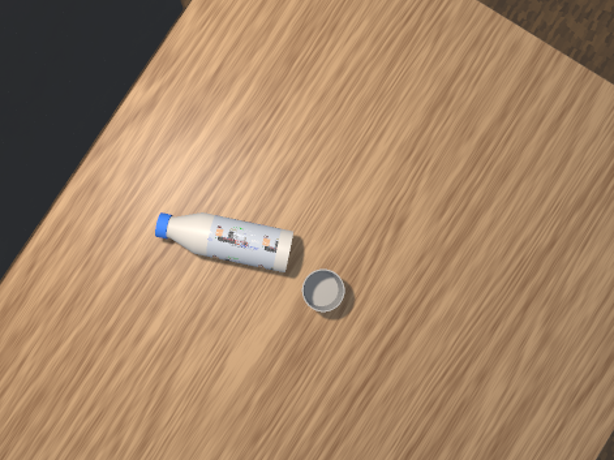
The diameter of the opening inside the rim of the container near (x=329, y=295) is 4.7 centimeters.
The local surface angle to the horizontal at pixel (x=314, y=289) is 0 degrees.
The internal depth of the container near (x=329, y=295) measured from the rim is 3.6 centimeters.
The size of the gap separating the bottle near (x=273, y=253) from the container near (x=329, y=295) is 2.5 centimeters.
